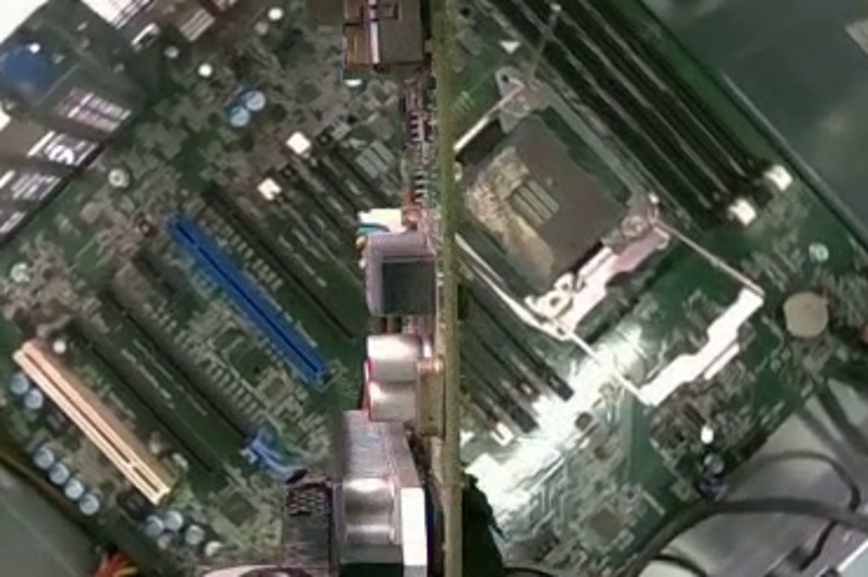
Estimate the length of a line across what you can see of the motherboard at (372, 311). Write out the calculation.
Actual size ≈ 31.2 cm
Edges: (122, 552), (663, 31)
Apparent size = √((663 - 122)² + (552 - 31)²) = 751 px
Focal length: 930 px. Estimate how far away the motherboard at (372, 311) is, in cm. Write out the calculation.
Distance from the camera = focal length × actual size / apparent size = 930 × 31.2 / 751 = 38.6 cm
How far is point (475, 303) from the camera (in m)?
0.390
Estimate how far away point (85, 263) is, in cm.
39.3
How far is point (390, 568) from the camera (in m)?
0.112
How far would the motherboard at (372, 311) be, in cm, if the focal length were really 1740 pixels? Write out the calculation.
Distance from the camera = focal length × actual size / apparent size = 1740 × 31.2 / 751 = 72.3 cm
